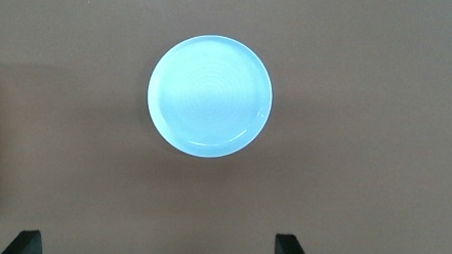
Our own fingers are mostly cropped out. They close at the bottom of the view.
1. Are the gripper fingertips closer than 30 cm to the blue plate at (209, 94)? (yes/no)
no
